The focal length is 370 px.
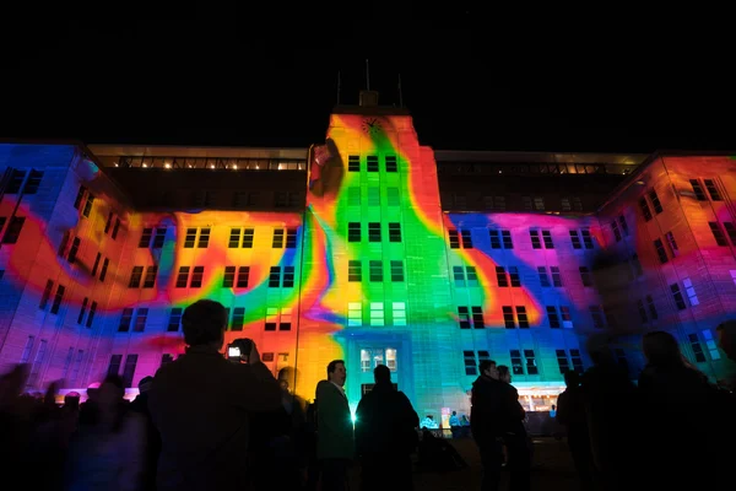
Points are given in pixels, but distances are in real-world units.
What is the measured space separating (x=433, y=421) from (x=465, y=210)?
753 inches

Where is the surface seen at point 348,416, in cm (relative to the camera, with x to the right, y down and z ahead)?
(-29, 258, 565)

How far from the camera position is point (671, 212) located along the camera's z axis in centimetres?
2777

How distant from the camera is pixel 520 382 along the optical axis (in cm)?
2822

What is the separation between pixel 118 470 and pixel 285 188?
35.4 m

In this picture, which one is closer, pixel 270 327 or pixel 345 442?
pixel 345 442

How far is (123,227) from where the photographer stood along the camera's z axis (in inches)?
1271

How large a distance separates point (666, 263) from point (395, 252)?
20.2 meters

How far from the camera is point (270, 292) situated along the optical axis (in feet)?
99.6

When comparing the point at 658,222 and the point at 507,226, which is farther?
the point at 507,226

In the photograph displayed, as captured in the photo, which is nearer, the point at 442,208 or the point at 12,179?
the point at 12,179

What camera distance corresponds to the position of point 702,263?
25.0m

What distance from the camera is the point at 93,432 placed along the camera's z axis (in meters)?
3.70

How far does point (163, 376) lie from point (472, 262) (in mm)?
31424

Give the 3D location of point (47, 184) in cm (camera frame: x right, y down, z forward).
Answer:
(-2233, -423, 2603)

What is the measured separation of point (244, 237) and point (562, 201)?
1234 inches

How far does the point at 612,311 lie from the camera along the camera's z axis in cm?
3120

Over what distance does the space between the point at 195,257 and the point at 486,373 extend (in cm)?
2971

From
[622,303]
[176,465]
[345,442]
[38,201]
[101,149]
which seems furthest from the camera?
[101,149]

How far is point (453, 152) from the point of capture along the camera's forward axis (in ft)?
142

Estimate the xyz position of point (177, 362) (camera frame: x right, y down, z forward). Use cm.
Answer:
(-153, 94, 300)

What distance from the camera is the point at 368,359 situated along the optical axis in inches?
1056

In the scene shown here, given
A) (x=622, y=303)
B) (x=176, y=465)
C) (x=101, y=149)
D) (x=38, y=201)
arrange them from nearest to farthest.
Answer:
(x=176, y=465) → (x=38, y=201) → (x=622, y=303) → (x=101, y=149)
